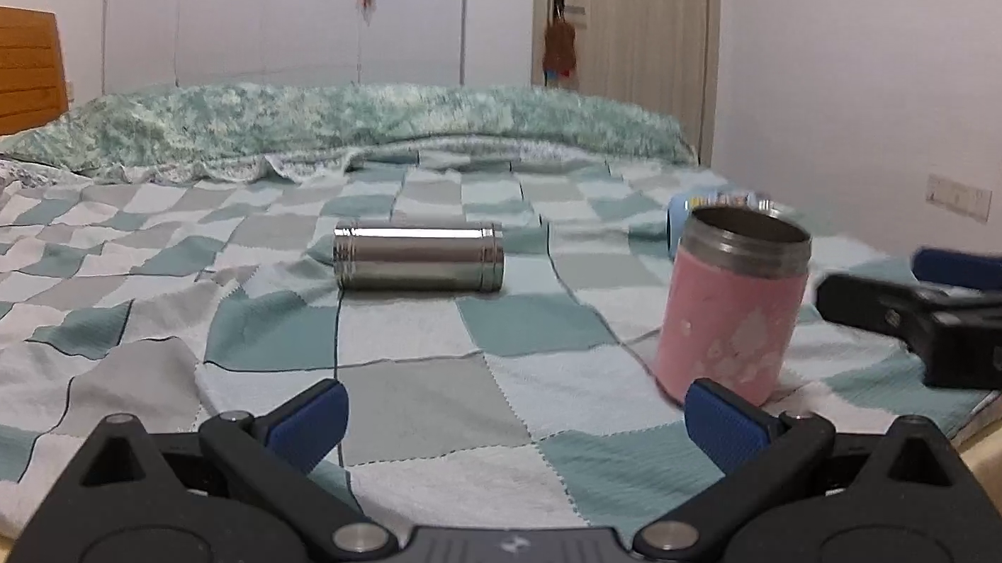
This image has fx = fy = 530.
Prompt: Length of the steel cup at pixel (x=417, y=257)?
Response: 15.1 centimetres

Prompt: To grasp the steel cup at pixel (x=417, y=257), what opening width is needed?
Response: 5.7 centimetres

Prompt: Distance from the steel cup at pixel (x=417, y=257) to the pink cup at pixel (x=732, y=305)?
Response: 28.0 centimetres

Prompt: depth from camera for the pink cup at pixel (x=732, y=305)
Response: 26.5 centimetres

